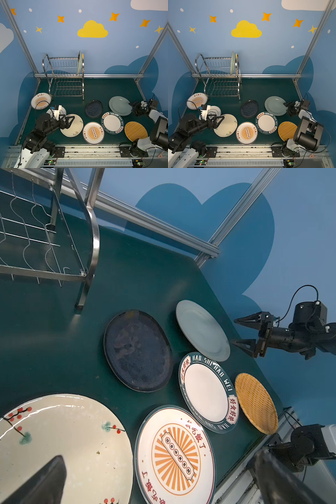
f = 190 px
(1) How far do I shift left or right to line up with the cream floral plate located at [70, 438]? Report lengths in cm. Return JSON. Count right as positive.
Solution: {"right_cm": -12.3}
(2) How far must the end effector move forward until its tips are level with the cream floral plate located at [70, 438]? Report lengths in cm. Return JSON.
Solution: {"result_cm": 12.6}
